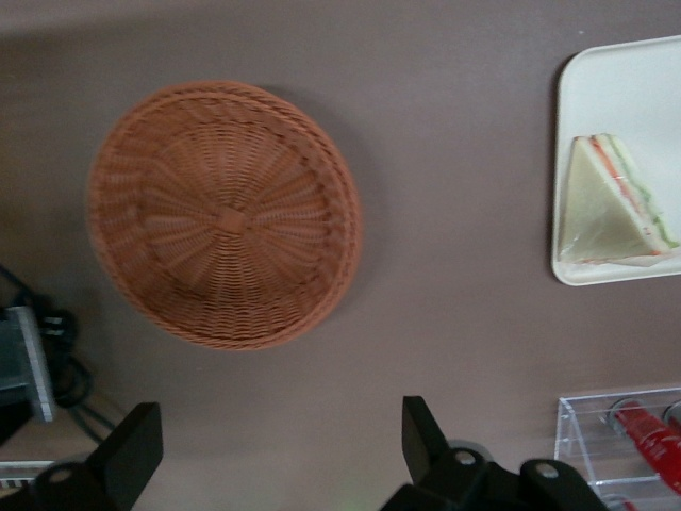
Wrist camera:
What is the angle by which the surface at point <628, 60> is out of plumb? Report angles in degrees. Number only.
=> 89
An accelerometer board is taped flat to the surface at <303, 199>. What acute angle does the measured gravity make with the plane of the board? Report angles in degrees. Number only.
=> 81
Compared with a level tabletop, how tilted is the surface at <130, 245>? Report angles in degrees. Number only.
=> 55
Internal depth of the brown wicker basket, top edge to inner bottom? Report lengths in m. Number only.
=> 0.050
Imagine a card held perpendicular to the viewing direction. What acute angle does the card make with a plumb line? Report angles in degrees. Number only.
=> 72
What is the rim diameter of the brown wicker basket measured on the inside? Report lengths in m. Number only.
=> 0.274
